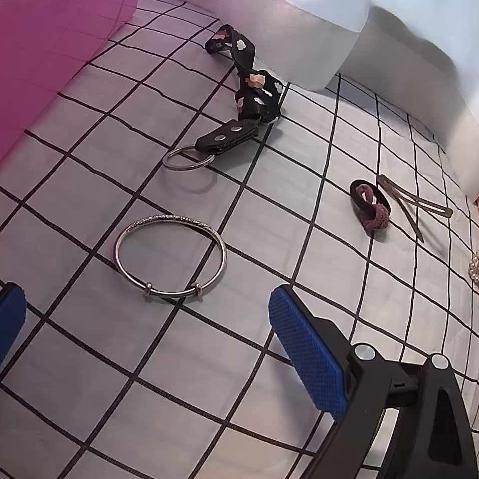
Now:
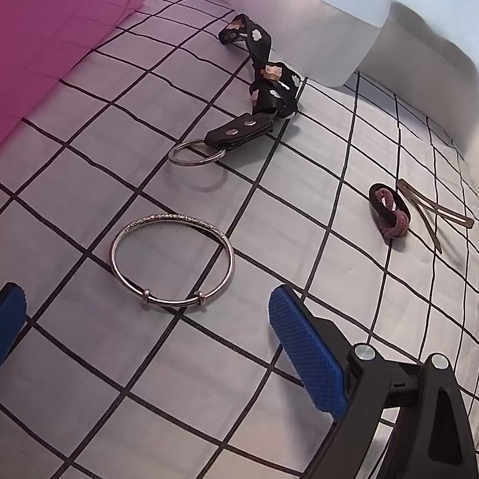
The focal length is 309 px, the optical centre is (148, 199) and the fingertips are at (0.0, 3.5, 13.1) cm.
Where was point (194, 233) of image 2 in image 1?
[189, 231]
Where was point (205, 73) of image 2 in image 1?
[193, 82]
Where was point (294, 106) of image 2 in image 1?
[277, 111]
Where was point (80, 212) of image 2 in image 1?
[84, 216]
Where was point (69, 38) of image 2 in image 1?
[65, 52]
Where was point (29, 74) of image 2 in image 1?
[30, 88]
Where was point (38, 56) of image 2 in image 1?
[38, 70]
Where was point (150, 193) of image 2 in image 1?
[147, 196]
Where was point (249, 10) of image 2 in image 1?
[233, 19]
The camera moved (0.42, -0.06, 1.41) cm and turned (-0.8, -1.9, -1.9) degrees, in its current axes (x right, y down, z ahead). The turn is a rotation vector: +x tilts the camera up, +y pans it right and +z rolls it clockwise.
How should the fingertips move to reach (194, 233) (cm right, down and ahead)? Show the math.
Same point in image 1: (189, 231)
Lens distortion: small
With the camera's turn undone = (189, 231) rotated by (0.8, 1.9, 1.9) degrees = (198, 228)
Disparity in y = 228 - 233 = -5 px, too small to triangulate
Estimated depth ≈ 14.0 cm
Right of the camera = (x - centre x) × depth / focal length = (194 - 148) × 14.0 / 309 = 2.1 cm
Down from the camera = (y - centre y) × depth / focal length = (233 - 199) × 14.0 / 309 = 1.5 cm
Offset = (right, down, depth) - fingertips = (2.1, 1.5, 14.0) - (0.0, 3.5, 13.1) = (2.1, -2.0, 0.9) cm
If I closed now, would that point be between the fingertips? maybe
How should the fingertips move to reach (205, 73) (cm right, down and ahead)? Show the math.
Same point in image 1: (193, 82)
Lens distortion: too large to triangulate
Estimated depth ≈ 19.7 cm
Right of the camera ≈ 3.9 cm
Down from the camera ≈ -8.6 cm
Offset = (right, down, depth) - fingertips = (3.9, -8.6, 19.7) - (0.0, 3.5, 13.1) = (3.9, -12.1, 6.6) cm
If I closed now, would that point be between the fingertips? no
